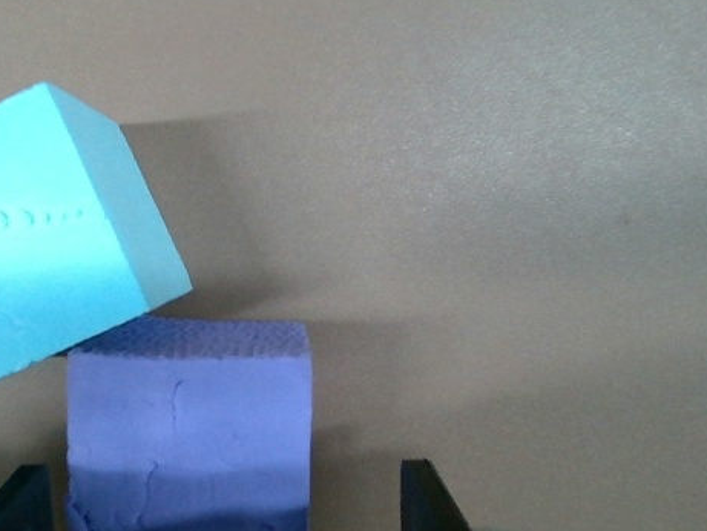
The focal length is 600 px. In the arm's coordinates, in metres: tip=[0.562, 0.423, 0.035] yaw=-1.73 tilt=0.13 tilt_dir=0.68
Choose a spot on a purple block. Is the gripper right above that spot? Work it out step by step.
Purple block: pixel (190, 458)
Where the gripper would land: (228, 468)
Offset right in the picture ≈ -0.006 m
Offset up in the picture ≈ 0.011 m
Picture right, in the arm's axes = (cos(yaw), sin(yaw)) = (cos(-1.73), sin(-1.73)) = (-0.159, -0.987)
Picture up, in the arm's axes = (-sin(yaw), cos(yaw)) = (0.987, -0.159)
Move = offset right × picture right + offset up × picture up = -0.006 × (-0.159, -0.987) + 0.011 × (0.987, -0.159) = (0.012, 0.004) m
New position = tip + move = (0.562, 0.423) + (0.012, 0.004) = (0.574, 0.427) m
Distance to move = √(0.012² + 0.004²) = 0.013 m
Lined up (within 0.02 m)? 0.013 < 0.02, so yes
